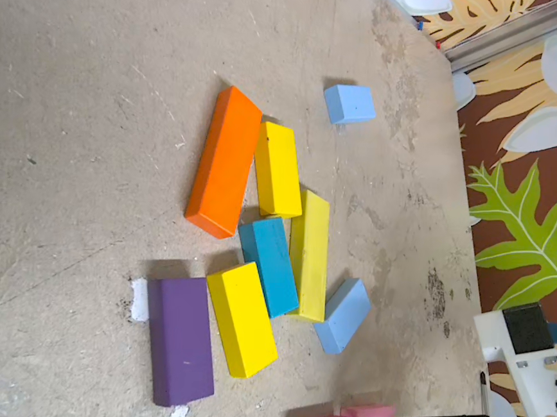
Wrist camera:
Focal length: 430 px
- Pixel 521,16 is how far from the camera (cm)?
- Its depth is about 67.7 cm.
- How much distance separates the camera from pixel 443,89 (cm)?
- Close to 64.4 cm.
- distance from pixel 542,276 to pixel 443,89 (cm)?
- It comes to 29.9 cm.
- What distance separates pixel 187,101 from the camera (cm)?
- Its depth is about 27.4 cm.
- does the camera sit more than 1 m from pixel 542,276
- No.
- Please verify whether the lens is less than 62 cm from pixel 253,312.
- Yes.
